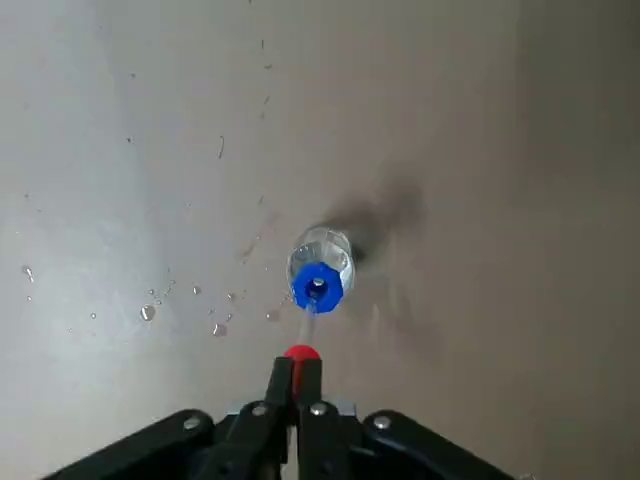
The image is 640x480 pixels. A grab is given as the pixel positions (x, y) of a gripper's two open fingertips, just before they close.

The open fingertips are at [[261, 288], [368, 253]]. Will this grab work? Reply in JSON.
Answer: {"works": true}

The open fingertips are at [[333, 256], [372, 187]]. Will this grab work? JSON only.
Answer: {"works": false, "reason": "finger_hits_object"}

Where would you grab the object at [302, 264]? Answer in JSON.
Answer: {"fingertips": [[274, 267], [355, 271]]}

